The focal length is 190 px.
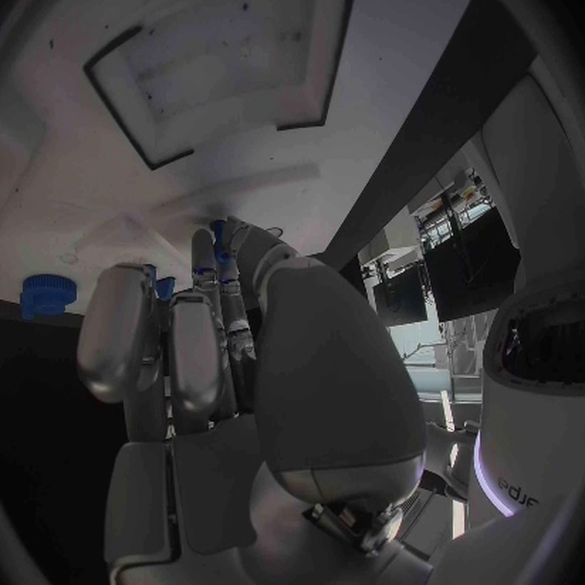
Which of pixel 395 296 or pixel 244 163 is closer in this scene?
pixel 244 163

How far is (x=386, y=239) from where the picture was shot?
1.447 meters

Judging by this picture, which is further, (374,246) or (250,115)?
(374,246)

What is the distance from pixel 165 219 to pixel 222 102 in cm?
8.1

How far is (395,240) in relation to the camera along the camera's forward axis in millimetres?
1467

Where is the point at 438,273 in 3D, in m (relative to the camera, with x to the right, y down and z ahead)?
(0.920, -0.101, 1.023)

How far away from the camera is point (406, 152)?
0.121 meters

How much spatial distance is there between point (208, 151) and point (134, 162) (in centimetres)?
3.6

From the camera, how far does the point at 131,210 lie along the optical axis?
84mm

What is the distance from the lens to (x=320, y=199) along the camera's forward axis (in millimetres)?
149

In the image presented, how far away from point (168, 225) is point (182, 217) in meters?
0.012

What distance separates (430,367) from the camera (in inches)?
123.92

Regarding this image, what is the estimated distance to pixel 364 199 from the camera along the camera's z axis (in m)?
0.177

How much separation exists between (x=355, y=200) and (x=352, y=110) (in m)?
0.092

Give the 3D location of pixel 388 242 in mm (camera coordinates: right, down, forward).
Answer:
(783, -327, 1446)

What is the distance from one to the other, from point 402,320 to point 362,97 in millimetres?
1810

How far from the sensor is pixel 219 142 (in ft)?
0.247

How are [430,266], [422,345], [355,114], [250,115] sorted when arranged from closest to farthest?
1. [250,115]
2. [355,114]
3. [430,266]
4. [422,345]

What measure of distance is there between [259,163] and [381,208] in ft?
0.536

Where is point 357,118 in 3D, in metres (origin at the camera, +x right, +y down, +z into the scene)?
(0.036, -0.073, 0.084)

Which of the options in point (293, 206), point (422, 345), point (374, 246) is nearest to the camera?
point (293, 206)

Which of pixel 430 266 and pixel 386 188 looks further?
pixel 430 266

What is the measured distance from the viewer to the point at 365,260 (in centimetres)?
171.8
